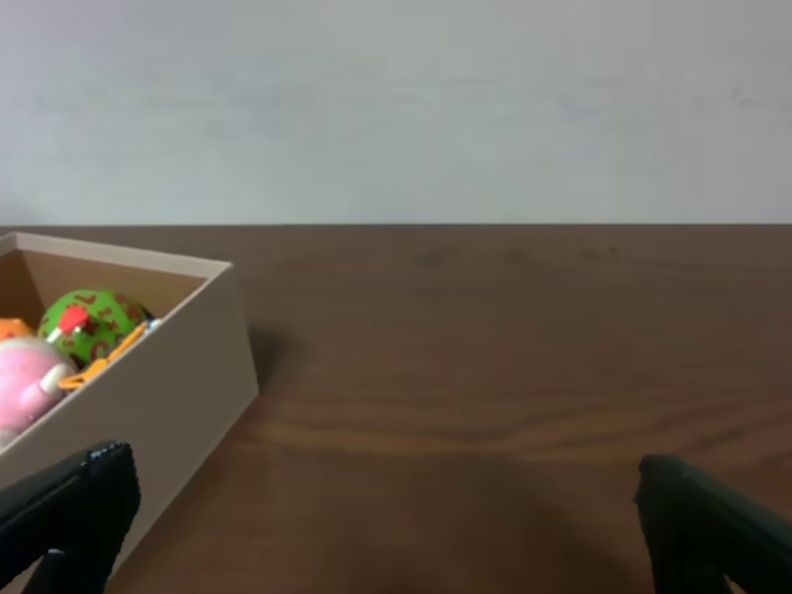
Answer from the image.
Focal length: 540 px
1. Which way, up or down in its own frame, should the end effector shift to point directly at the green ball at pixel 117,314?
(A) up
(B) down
B
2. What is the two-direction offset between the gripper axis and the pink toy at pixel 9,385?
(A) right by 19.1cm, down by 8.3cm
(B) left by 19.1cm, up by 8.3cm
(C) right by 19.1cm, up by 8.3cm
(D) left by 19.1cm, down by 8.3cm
D
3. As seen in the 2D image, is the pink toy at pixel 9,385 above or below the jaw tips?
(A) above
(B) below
A
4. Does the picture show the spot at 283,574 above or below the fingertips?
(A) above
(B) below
B
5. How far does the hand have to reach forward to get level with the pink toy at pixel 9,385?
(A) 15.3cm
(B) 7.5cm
A
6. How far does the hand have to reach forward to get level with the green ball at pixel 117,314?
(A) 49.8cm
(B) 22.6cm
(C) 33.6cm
B
